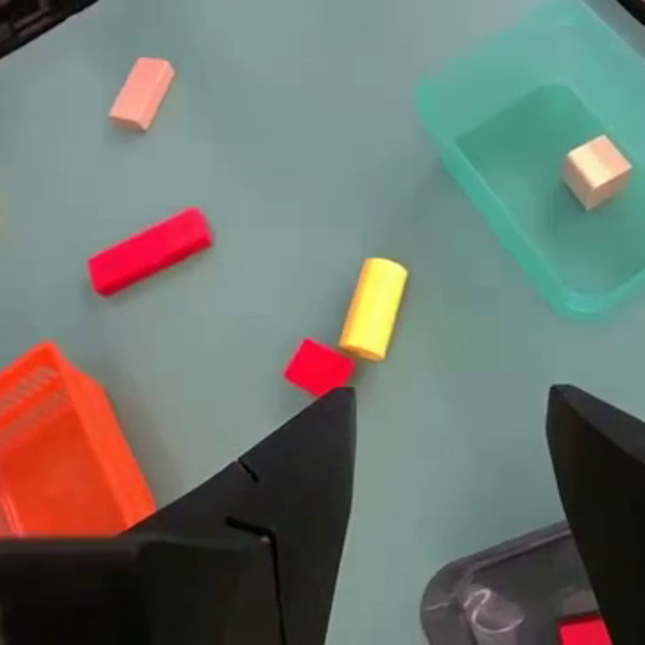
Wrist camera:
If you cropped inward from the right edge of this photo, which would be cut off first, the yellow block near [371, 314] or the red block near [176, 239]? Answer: the yellow block
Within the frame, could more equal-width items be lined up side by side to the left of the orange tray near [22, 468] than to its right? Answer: no
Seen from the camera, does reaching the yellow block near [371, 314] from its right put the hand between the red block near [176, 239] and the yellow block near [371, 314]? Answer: no
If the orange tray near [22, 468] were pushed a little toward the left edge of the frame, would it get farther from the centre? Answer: yes
